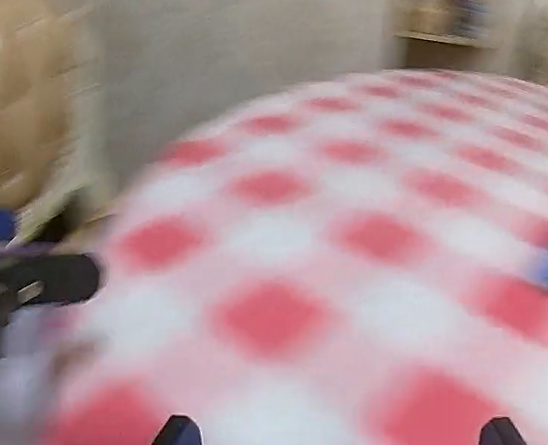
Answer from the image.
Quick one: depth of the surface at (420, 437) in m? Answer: ~0.190 meters.
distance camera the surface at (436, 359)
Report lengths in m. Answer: ~0.231 meters.
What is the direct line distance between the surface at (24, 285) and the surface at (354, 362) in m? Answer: ~0.166 meters.
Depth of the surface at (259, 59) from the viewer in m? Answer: ~1.146 meters.
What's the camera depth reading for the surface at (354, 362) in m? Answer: ~0.231 meters.
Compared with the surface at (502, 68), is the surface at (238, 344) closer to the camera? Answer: Yes.
